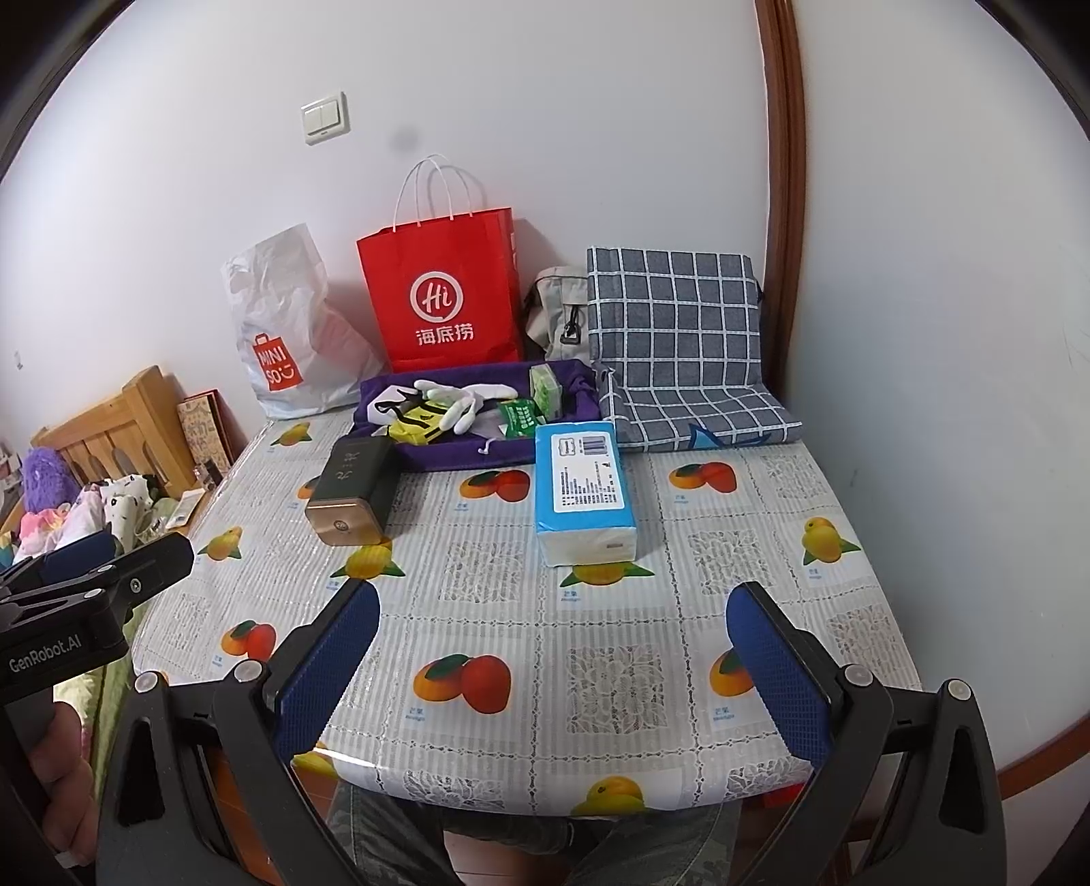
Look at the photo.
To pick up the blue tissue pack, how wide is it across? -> 87 mm, roughly.
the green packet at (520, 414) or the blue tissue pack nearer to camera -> Looks like the blue tissue pack.
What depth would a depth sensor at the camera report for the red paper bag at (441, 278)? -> Approximately 577 mm.
